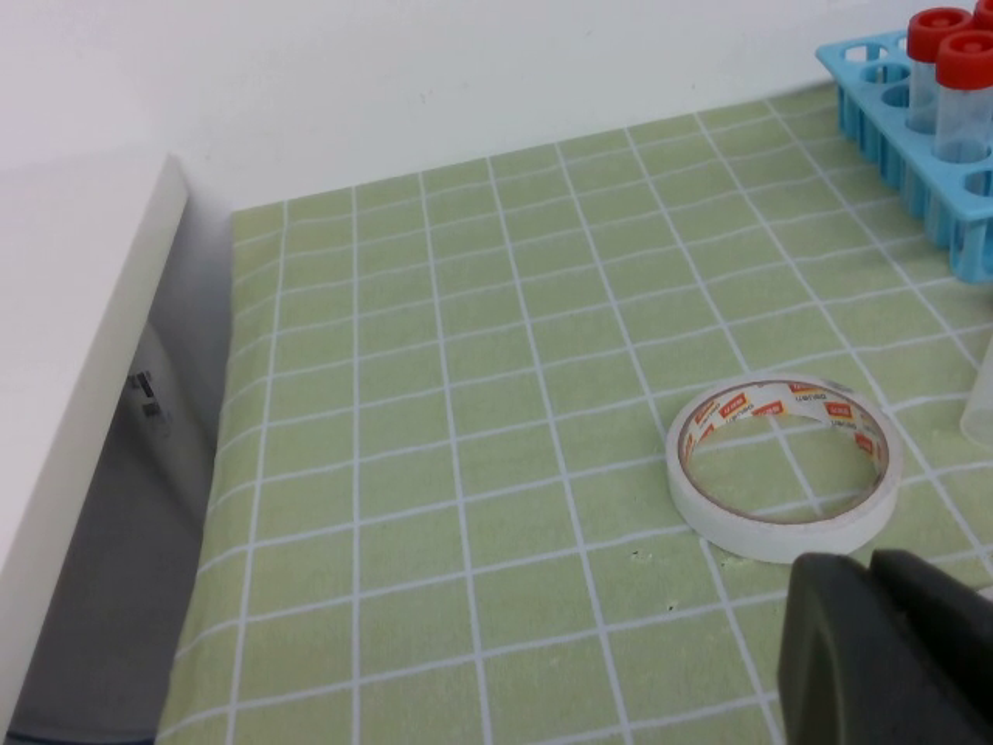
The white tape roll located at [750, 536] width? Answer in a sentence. Width-wise, the white tape roll located at [750, 536] comes in at 0.094m.
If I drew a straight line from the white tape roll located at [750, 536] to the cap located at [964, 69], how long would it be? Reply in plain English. Straight-line distance, the white tape roll located at [750, 536] to the cap located at [964, 69]: 0.257m.
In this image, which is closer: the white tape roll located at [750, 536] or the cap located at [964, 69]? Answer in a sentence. Of the cap located at [964, 69] and the white tape roll located at [750, 536], the one nearer the lens is the white tape roll.
